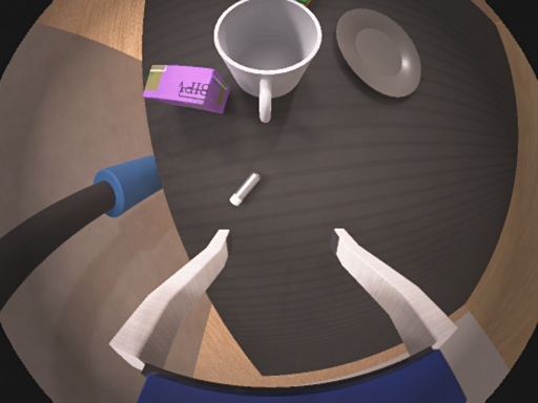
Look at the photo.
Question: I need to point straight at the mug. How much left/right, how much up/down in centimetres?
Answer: 1 left, 21 up

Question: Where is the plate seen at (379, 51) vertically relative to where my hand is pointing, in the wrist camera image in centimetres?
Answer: 24 up

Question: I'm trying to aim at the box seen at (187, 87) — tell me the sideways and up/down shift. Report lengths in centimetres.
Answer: 9 left, 14 up

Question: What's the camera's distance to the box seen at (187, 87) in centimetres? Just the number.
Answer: 14

